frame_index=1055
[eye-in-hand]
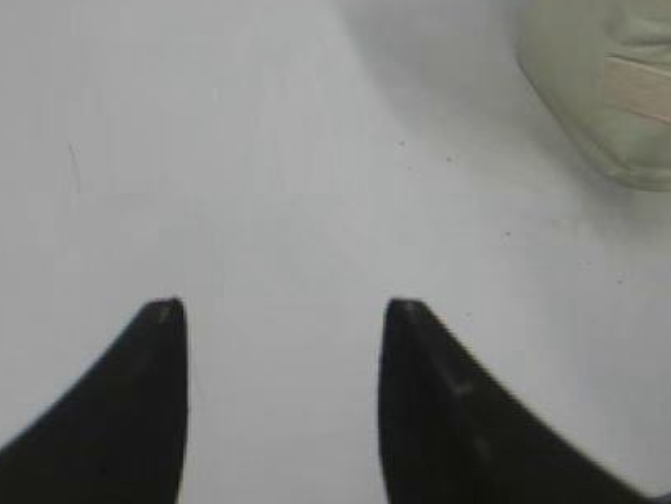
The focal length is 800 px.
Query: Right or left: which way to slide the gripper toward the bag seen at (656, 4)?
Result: Confirmed: right.
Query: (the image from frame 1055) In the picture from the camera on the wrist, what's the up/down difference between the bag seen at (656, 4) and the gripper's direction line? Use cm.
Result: 0.5 cm up in the tool frame.
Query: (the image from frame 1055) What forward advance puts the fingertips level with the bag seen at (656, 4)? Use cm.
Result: Close to 25.2 cm.
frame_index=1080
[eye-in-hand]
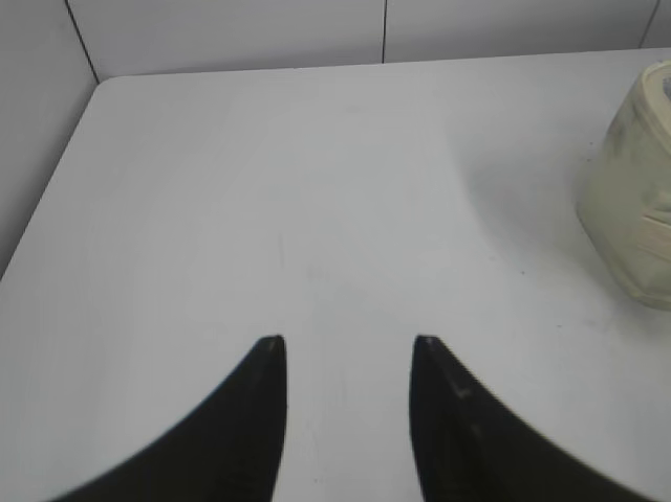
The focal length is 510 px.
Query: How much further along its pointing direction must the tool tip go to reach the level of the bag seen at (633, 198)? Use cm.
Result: 26.4 cm.
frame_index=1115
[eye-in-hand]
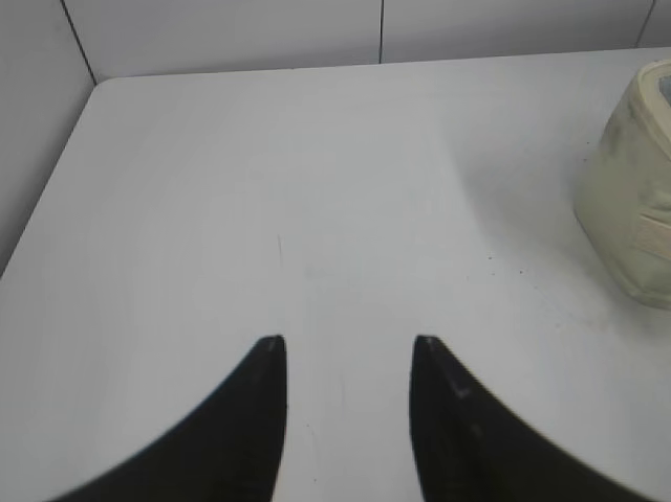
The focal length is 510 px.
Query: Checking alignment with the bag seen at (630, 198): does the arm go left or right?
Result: That's right.
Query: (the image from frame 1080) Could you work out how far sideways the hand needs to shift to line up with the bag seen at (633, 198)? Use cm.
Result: My estimate is 21.2 cm right.
